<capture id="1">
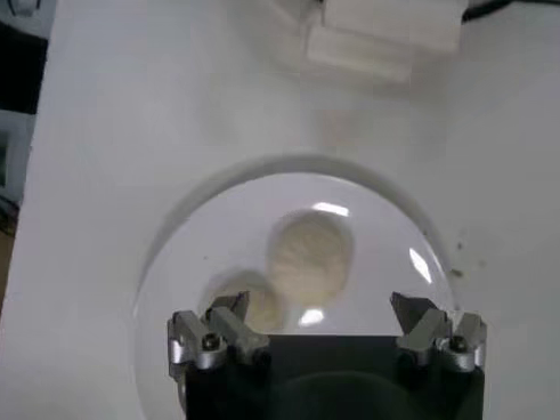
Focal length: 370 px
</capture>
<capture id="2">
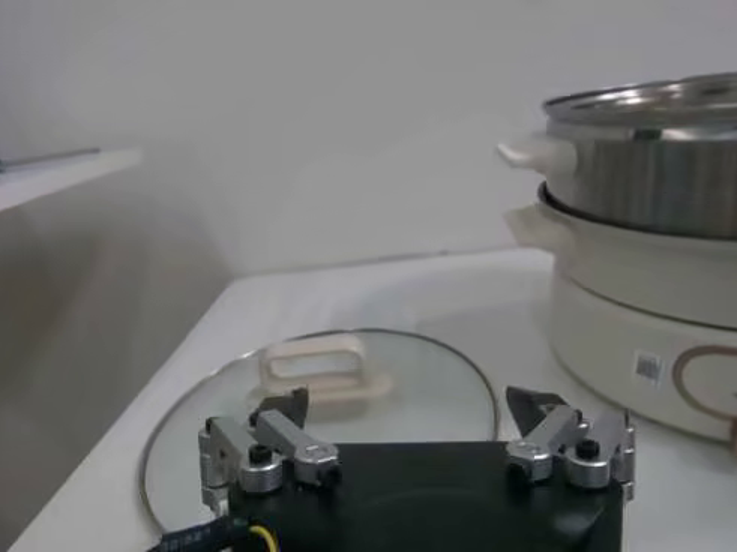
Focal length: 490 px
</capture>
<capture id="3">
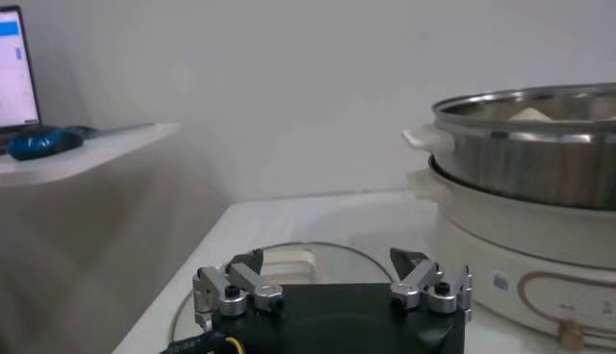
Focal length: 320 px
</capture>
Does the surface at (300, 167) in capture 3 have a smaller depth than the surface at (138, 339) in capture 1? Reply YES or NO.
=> NO
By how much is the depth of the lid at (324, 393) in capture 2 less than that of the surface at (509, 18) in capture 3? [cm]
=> 20.7 cm
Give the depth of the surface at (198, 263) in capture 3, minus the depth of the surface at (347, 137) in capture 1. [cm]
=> 14.1 cm
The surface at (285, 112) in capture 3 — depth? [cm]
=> around 69.6 cm
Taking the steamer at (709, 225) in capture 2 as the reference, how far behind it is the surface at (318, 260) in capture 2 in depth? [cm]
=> around 48.5 cm
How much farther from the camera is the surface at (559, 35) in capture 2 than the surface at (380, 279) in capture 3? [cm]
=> 19.1 cm
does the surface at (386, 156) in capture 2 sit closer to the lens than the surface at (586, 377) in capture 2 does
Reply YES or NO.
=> NO
